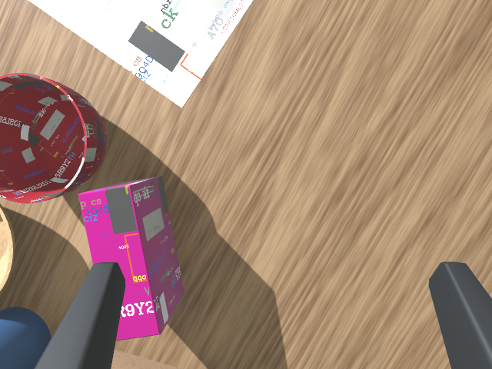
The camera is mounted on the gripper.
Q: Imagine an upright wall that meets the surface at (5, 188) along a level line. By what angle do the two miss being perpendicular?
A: 88°
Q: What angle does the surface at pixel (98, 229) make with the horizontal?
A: 0°
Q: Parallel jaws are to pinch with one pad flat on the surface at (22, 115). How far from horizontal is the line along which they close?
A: 18°
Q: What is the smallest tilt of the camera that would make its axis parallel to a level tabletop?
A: 83°
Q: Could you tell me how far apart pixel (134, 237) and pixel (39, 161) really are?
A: 134 millimetres
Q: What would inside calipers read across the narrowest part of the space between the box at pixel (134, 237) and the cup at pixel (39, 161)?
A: 11 millimetres
